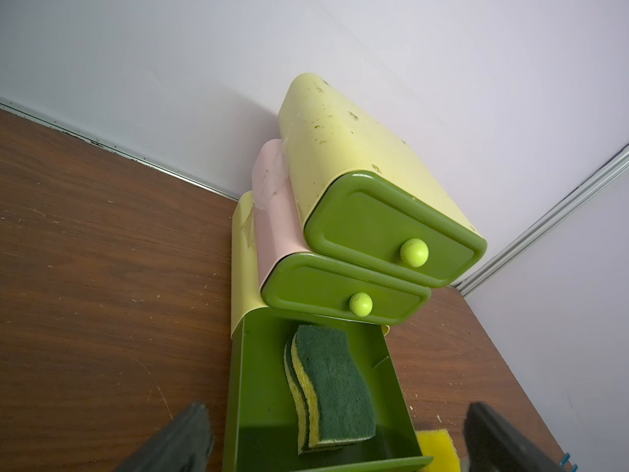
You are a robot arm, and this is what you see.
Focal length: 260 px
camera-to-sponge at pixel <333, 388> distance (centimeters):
26.5
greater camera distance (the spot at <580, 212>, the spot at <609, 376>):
spot at <580, 212>
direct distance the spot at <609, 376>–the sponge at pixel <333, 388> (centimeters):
66.5
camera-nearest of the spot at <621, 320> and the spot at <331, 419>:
spot at <331, 419>
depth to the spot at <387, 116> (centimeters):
45.2
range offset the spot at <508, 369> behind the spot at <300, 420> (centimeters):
34.7
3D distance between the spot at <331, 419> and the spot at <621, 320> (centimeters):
69.9
